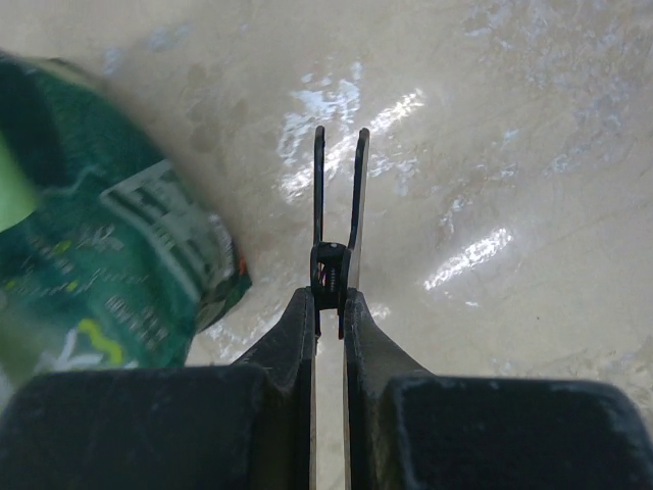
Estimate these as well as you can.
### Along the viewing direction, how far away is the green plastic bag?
17.9 cm or so.

